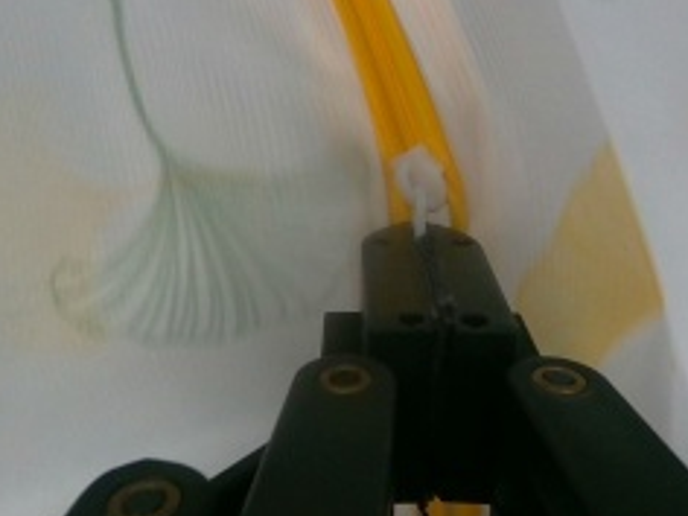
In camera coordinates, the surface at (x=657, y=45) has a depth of 161mm.
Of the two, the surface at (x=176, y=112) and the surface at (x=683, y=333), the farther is the surface at (x=683, y=333).
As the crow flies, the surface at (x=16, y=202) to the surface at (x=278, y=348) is 55mm.
